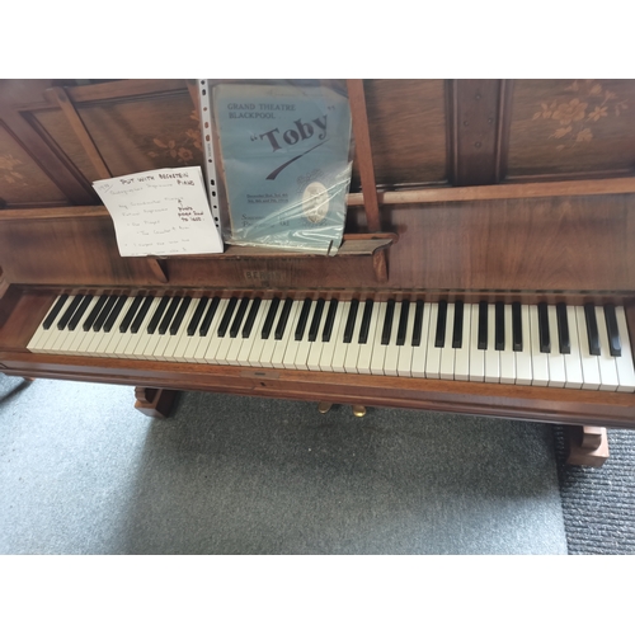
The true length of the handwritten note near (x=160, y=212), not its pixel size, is 0.212 meters.
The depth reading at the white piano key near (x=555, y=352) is 0.846 meters.
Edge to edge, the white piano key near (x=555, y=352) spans 0.027 meters.
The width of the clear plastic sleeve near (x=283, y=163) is 0.255 meters.
